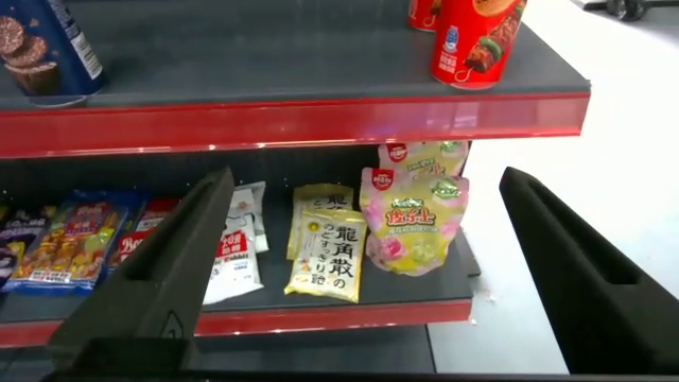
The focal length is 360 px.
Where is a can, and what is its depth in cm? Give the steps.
Location: (480, 22)
Opposite edges: (436, 32), (512, 48)
Span in the image = sqrt((512 - 436)^2 + (48 - 32)^2) = 78 px
Actual span: about 6.3 cm
Distance = focal length * actual span / span in the image = 360 * 6.3 / 78 = 29.1 cm
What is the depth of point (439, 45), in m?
0.304
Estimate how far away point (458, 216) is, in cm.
58.3
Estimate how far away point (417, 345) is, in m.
0.994
